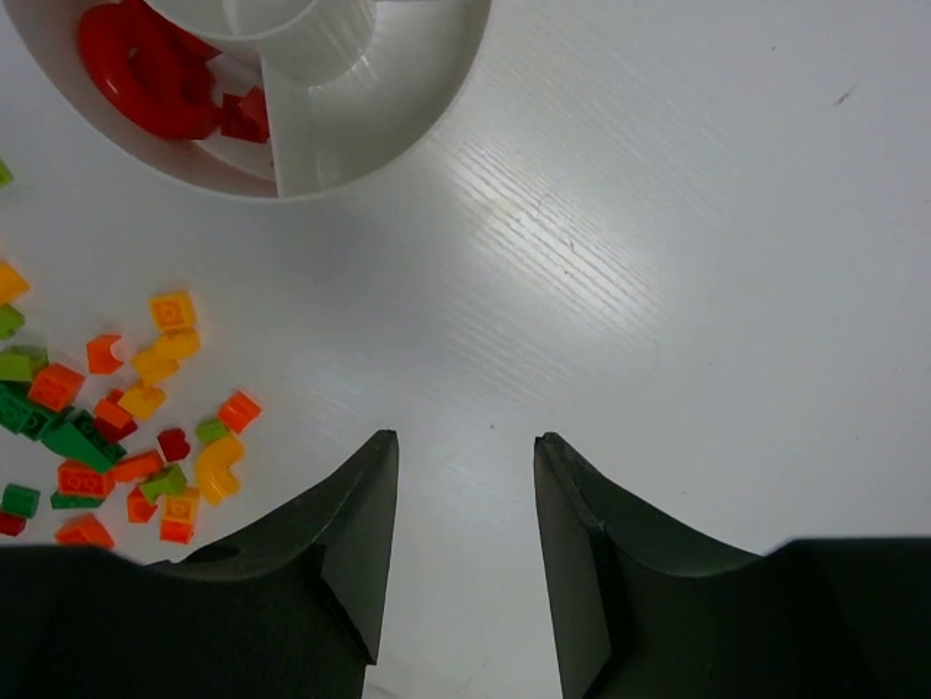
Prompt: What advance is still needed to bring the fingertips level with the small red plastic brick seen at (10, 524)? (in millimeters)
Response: Around 55 mm

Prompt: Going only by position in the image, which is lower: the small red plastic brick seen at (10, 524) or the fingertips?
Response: The small red plastic brick seen at (10, 524)

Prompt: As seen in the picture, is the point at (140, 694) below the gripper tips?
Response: Yes

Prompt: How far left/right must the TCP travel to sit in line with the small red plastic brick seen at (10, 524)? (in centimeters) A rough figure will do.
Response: Left by 25 cm

